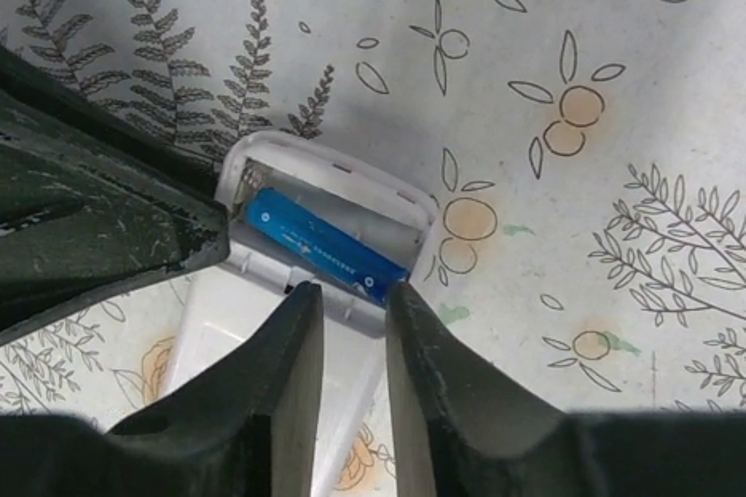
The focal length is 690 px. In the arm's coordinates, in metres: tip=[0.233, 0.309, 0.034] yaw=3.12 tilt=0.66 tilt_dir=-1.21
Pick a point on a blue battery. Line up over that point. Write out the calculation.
Blue battery: at (278, 217)
Spot straight below the gripper: (367, 279)
Error right in the picture ≈ -0.022 m
Error up in the picture ≈ 0.014 m
Picture right, in the arm's axes = (cos(yaw), sin(yaw)) = (cos(3.12), sin(3.12)) = (-1.000, 0.022)
Picture up, in the arm's axes = (-sin(yaw), cos(yaw)) = (-0.022, -1.000)
Move = error right * picture right + error up * picture up = -0.022 * (-1.000, 0.022) + 0.014 * (-0.022, -1.000) = (0.022, -0.014) m
Goal = tip + move = (0.233, 0.309) + (0.022, -0.014) = (0.255, 0.295) m
Length of the move = sqrt(0.022^2 + (-0.014)^2) = 0.026 m
Lined up to begin with (within 0.02 m)? 0.026 >= 0.02, so no
